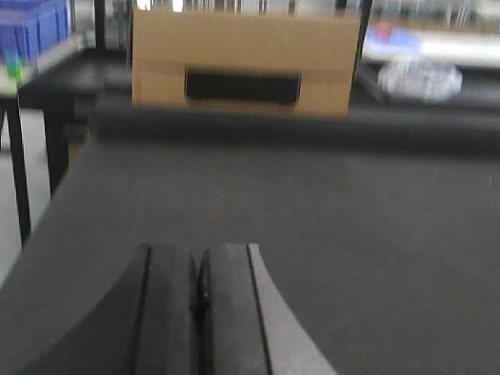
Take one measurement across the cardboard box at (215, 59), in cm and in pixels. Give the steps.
Actual size: about 44.5 cm
Opposite edges: (133, 56), (353, 66)
Size in the image = sqrt((353 - 133)^2 + (66 - 56)^2) = 220 px
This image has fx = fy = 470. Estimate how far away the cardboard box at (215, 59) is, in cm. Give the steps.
Depth = focal length * actual size / size in the image = 470 * 44.5 / 220 = 95.1 cm
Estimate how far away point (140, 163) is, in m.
0.90
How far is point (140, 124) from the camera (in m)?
0.98
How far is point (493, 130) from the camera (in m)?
0.97
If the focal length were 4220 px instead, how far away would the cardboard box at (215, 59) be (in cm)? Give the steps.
Depth = focal length * actual size / size in the image = 4220 * 44.5 / 220 = 853.6 cm
